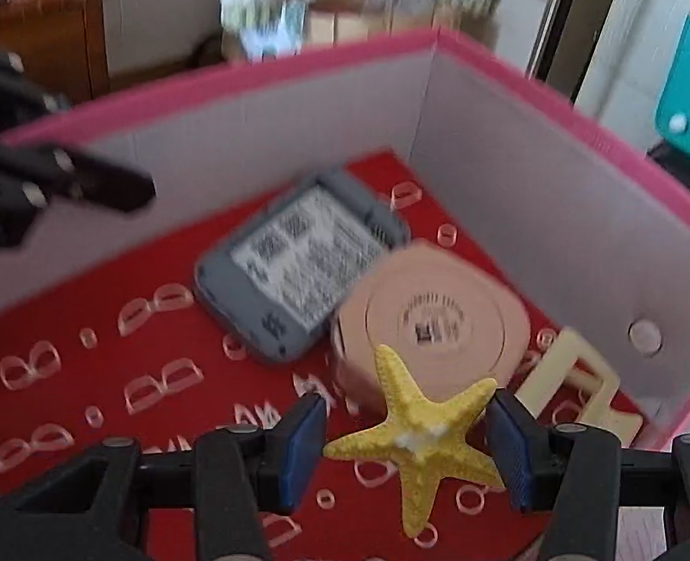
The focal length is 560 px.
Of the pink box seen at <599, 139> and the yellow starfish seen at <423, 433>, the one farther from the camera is the pink box.
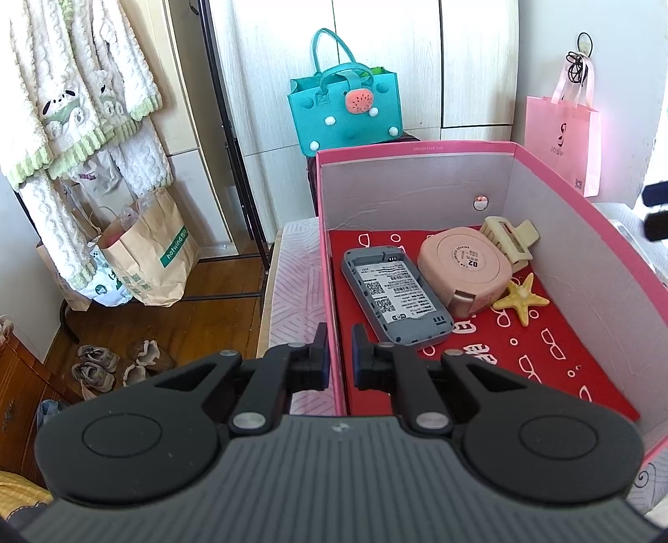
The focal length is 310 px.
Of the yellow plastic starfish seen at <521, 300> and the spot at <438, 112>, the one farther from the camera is the spot at <438, 112>.
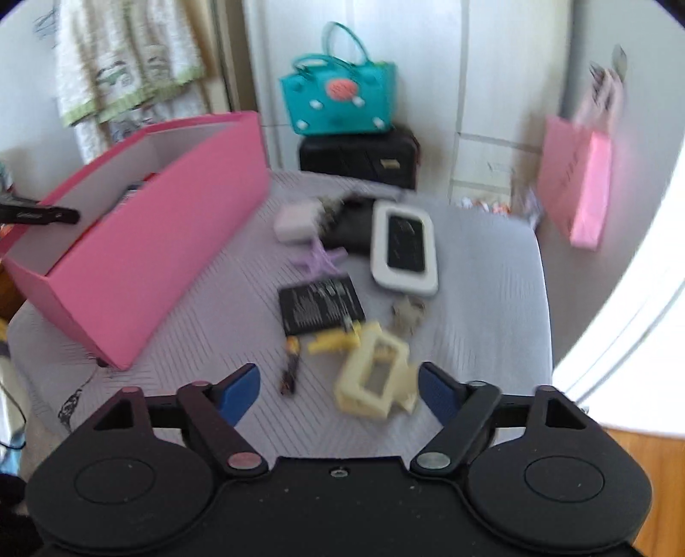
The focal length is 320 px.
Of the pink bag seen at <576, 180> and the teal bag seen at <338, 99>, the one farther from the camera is the teal bag.
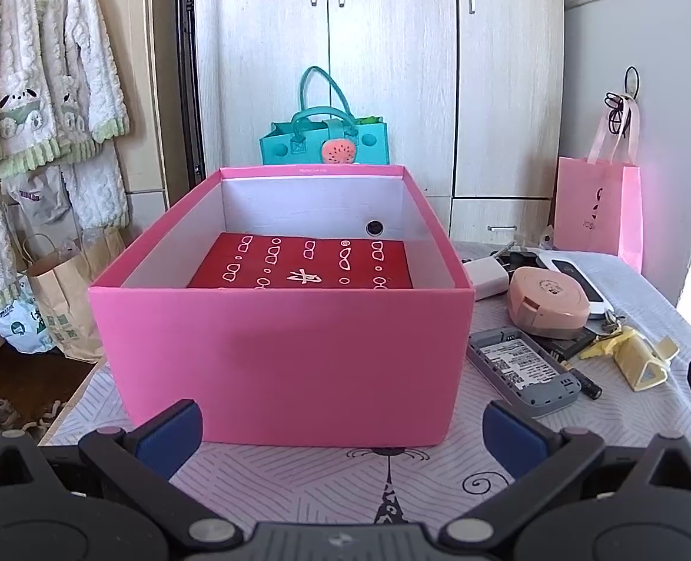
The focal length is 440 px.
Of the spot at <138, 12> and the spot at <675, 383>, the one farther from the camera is the spot at <138, 12>.
